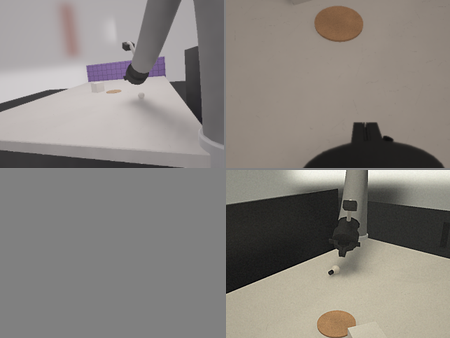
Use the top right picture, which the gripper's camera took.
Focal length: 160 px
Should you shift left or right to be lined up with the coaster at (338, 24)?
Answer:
For alignment with the coaster at (338, 24), the direction of travel is left.
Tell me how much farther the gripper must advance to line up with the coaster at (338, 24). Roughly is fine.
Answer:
In the pointing direction, the distance still to close between the jaws and the coaster at (338, 24) is 22 centimeters.
